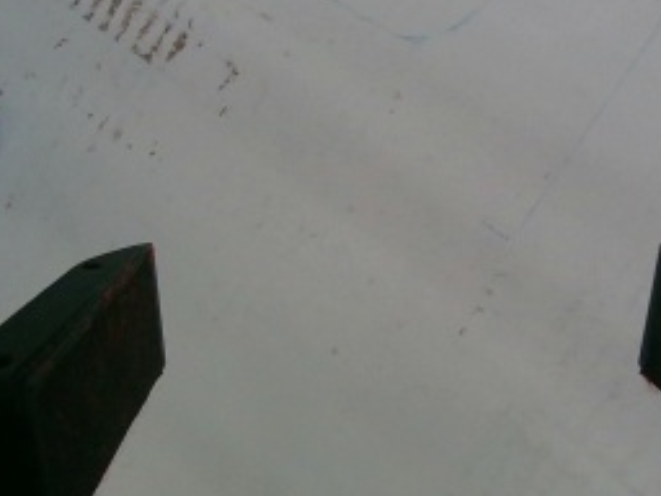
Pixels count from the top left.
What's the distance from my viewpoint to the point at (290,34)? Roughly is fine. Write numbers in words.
Twelve inches.
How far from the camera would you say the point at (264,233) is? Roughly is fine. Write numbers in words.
Eleven inches.
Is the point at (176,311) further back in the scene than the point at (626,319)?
Yes.
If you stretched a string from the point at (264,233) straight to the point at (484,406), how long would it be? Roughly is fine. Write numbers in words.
Five inches.
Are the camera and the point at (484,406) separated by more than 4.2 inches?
Yes.
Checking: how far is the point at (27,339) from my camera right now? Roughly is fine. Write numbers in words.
Three inches.
